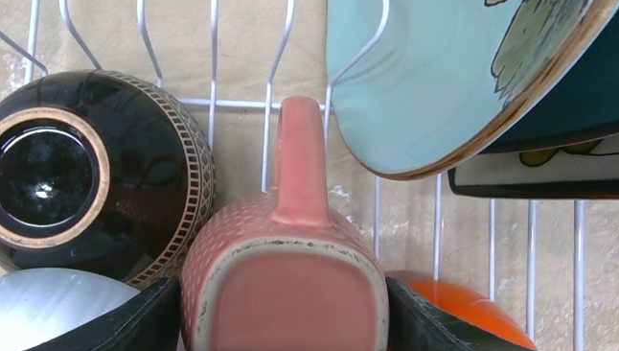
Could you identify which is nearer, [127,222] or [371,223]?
[127,222]

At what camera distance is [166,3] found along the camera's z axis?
0.246 metres

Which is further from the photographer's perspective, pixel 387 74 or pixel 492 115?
pixel 387 74

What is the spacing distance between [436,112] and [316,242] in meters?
0.060

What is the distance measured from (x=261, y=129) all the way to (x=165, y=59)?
0.071m

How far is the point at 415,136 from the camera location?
0.140 m

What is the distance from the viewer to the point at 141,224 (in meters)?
0.160

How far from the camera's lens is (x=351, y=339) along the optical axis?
0.345 feet

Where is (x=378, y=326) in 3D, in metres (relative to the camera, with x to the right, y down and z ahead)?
(0.018, 0.039, 0.107)

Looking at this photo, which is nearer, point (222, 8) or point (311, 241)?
point (311, 241)

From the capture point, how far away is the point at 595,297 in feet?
0.800

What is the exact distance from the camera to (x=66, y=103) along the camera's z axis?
0.512 ft

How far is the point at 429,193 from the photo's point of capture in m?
0.244

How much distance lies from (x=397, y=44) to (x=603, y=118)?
0.080 metres

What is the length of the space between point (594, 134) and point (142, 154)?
0.149m

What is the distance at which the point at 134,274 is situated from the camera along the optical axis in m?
0.165

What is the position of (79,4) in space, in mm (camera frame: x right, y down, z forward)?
(-140, -103, 244)

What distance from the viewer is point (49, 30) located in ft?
0.795

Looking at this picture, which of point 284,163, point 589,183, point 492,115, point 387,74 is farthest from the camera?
point 387,74

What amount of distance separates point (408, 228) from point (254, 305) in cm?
15.8

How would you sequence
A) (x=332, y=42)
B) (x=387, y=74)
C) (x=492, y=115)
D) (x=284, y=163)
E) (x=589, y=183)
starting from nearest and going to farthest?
(x=492, y=115), (x=284, y=163), (x=589, y=183), (x=387, y=74), (x=332, y=42)

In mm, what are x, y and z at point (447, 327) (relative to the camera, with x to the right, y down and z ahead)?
(30, 33, 92)

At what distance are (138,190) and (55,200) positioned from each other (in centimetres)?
3.0
